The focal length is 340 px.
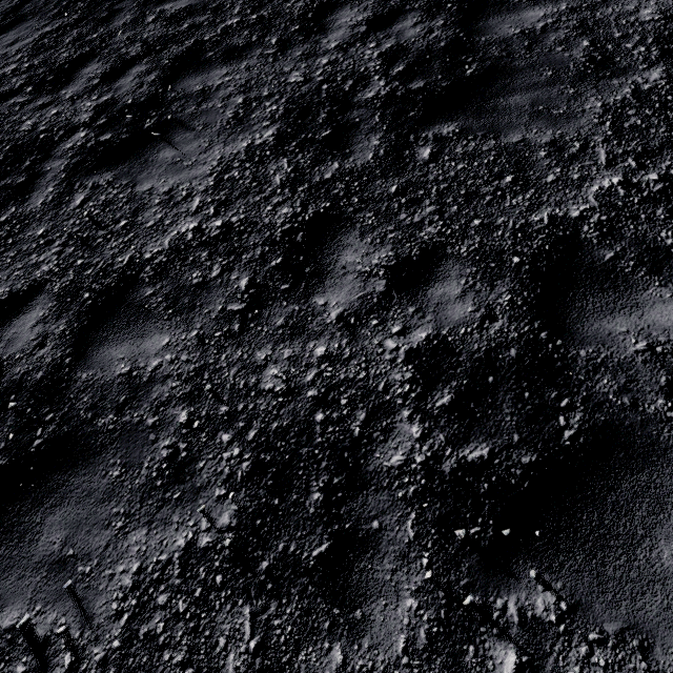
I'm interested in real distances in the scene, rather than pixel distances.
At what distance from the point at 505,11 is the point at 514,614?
249 inches

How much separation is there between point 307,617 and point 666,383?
2861 mm

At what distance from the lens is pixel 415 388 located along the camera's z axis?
8.45 feet

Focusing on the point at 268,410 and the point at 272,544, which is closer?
the point at 272,544

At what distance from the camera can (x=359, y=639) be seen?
2.02 meters

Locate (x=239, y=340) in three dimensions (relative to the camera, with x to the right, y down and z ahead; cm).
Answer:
(-86, 3, 298)

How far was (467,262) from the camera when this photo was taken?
9.71 feet

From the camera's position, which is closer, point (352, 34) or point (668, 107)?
point (668, 107)

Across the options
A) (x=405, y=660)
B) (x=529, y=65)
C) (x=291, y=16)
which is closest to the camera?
(x=405, y=660)

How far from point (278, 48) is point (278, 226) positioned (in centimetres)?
325

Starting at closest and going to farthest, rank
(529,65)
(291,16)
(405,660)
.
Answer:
(405,660) → (529,65) → (291,16)

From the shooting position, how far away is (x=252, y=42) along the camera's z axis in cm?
496

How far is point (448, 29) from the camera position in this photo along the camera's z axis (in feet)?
14.1

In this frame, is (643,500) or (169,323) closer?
(643,500)

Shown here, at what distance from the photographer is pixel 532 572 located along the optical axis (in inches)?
79.4

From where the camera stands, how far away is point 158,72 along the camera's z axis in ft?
16.6

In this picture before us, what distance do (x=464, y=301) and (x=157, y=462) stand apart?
2.79 metres

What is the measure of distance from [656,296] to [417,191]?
2152 mm

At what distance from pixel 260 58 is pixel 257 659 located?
6520 mm

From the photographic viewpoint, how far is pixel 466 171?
338cm

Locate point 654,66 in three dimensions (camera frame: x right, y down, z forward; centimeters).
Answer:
(335, -284, 355)

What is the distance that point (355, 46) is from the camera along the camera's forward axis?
449 centimetres

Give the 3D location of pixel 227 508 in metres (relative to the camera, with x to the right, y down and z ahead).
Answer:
(-0.78, 1.24, 2.42)
